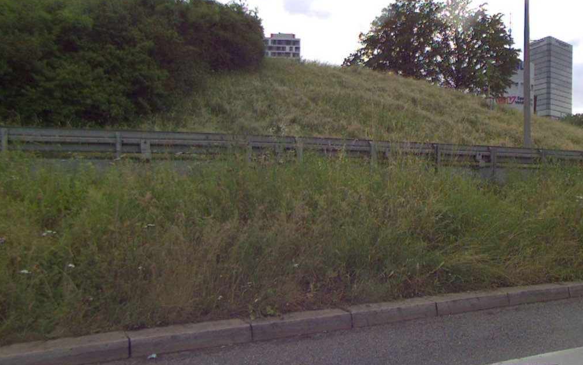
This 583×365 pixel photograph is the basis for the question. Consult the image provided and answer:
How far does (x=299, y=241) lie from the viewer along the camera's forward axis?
21.1 feet

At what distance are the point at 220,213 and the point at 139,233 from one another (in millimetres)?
1029

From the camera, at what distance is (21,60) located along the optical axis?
20.7 metres

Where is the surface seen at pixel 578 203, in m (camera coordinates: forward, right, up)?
(8.05, 4.17, -0.29)

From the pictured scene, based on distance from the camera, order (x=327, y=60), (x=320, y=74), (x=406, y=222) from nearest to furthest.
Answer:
(x=406, y=222) < (x=320, y=74) < (x=327, y=60)

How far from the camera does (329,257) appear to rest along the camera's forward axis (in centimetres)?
604

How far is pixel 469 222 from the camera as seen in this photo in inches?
290

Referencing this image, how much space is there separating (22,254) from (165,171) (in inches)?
97.9

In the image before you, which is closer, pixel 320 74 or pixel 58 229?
pixel 58 229

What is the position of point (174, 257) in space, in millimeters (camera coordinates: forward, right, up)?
(5291, -1056, -649)

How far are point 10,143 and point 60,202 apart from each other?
897 millimetres

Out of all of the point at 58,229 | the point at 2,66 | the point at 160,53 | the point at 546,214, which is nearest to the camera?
the point at 58,229

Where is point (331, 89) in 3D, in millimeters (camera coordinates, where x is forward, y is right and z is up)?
(32770, 2352, 5169)

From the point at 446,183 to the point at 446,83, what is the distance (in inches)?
1599

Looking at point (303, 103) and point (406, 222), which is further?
point (303, 103)

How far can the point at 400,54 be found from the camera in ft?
171

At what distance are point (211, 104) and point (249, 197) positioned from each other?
21.0 metres

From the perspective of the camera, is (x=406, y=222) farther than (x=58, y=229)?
Yes

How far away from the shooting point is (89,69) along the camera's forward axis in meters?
22.5

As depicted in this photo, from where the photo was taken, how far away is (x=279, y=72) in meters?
33.9

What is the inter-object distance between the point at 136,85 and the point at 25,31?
4.72 metres

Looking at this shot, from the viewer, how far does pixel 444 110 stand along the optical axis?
3534 centimetres

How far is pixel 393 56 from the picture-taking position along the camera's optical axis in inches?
1967
